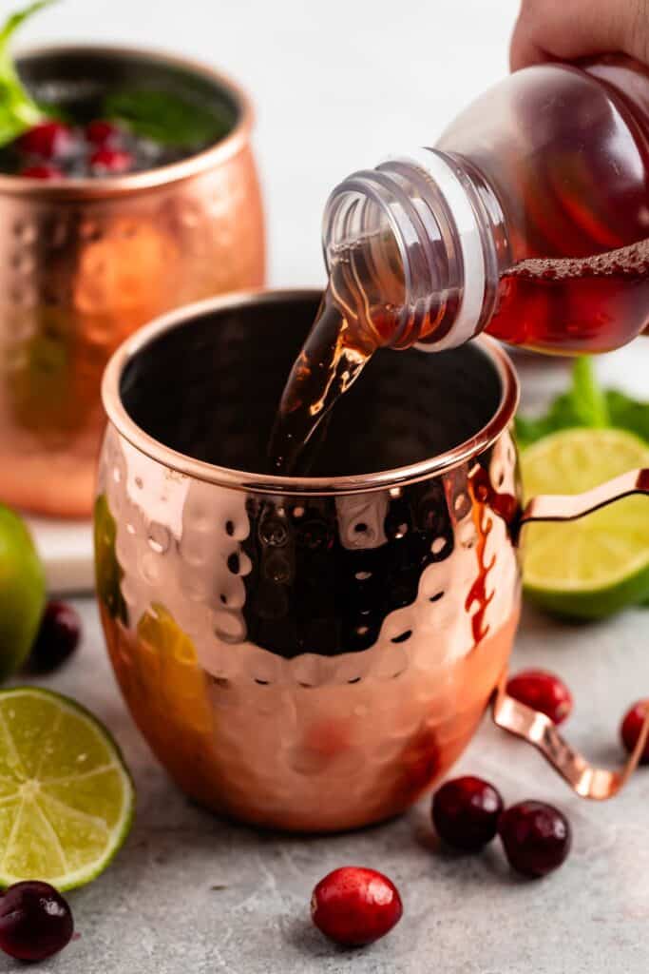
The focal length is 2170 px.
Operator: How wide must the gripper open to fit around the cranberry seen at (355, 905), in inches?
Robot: 0.7 in
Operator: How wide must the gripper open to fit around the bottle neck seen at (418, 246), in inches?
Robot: 1.5 in
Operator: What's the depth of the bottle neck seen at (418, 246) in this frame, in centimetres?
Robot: 42.1 cm
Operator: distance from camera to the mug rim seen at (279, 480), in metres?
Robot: 0.431 m
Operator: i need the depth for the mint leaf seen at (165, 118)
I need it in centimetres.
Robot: 62.4 cm
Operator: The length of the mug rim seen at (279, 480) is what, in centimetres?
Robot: 8.2 cm
